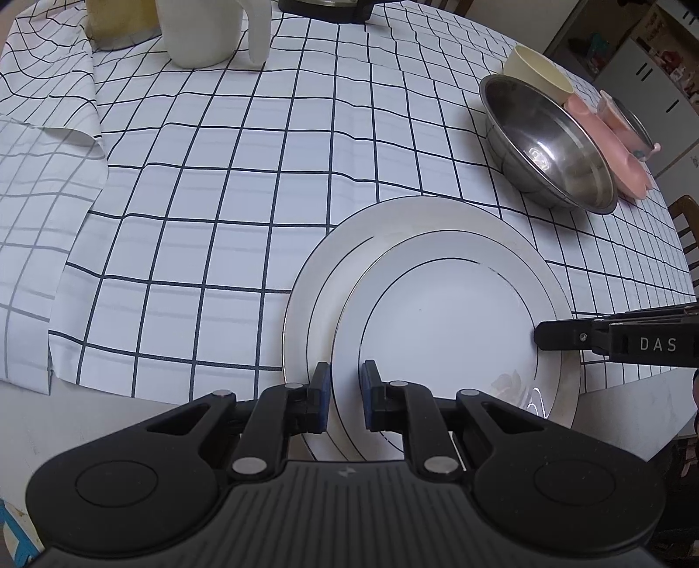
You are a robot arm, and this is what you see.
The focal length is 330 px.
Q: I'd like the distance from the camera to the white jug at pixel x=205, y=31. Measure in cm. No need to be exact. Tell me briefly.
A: About 22 cm.
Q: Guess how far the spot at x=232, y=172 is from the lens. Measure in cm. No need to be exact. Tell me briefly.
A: Maybe 22 cm.
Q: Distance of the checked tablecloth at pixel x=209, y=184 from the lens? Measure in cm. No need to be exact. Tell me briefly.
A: Roughly 22 cm.
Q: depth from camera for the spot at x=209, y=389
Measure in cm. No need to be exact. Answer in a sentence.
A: That's 17 cm.
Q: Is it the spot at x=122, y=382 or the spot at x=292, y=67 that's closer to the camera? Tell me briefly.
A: The spot at x=122, y=382, it seems.
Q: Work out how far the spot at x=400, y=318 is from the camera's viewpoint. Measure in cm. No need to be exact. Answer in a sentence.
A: It's 17 cm away.
